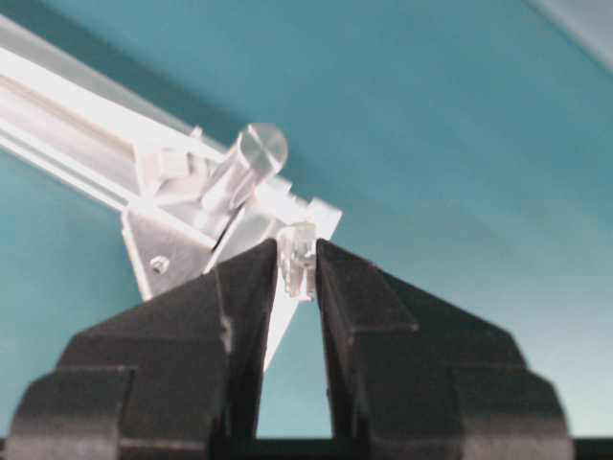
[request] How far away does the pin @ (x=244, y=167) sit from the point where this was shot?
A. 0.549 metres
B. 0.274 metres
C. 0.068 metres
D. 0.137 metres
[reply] D. 0.137 metres
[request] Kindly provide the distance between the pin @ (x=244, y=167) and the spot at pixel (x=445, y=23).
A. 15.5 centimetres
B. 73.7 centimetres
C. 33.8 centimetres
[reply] A. 15.5 centimetres
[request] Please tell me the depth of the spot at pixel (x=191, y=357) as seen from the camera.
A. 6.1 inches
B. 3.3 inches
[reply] B. 3.3 inches
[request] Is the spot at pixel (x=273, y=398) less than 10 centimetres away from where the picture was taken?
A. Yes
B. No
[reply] B. No
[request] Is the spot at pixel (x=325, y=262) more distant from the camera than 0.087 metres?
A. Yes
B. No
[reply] A. Yes
